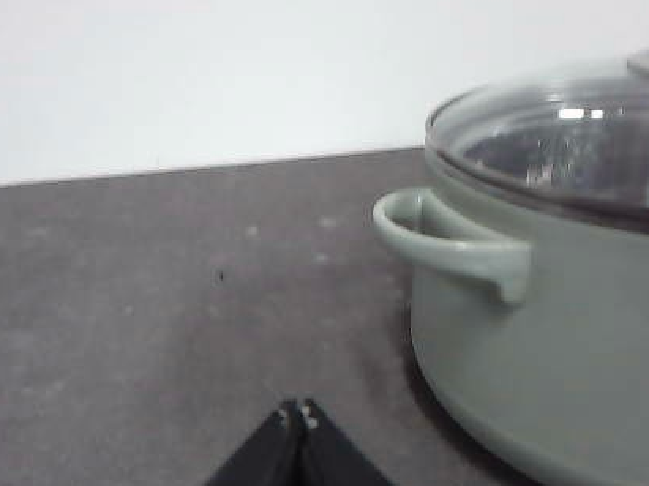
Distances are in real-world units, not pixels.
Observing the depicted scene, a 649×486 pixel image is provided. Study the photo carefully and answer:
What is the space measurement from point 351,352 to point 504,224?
17.9 centimetres

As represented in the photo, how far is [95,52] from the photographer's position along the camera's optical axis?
73.8 centimetres

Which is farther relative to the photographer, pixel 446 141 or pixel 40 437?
pixel 40 437

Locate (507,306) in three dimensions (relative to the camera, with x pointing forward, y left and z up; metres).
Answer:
(0.273, -0.069, -0.024)

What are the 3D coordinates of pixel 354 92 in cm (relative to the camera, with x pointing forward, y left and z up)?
(79.8, -3.3, 16.5)

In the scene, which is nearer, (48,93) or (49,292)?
(49,292)

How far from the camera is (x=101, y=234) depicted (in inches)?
24.50

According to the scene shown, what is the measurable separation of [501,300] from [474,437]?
0.266 ft

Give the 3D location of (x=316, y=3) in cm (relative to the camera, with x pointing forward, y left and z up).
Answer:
(75.1, 0.9, 24.5)

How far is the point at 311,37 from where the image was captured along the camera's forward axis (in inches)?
30.12

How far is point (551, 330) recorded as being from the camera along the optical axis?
0.263 metres

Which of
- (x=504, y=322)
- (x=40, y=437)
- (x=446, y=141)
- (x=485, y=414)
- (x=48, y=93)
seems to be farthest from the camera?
(x=48, y=93)

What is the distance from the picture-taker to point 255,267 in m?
0.542

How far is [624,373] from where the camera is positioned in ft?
0.821

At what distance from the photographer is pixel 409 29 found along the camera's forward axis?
77.7cm

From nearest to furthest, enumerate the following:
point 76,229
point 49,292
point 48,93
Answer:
point 49,292
point 76,229
point 48,93

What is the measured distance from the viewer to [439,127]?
34.1 centimetres

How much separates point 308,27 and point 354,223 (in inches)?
10.19

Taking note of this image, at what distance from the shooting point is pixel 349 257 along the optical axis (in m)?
0.547

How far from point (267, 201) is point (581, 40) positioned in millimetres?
400

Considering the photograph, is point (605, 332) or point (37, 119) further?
point (37, 119)

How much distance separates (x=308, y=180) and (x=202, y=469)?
0.430 metres

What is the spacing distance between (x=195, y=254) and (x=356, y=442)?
26.4 centimetres
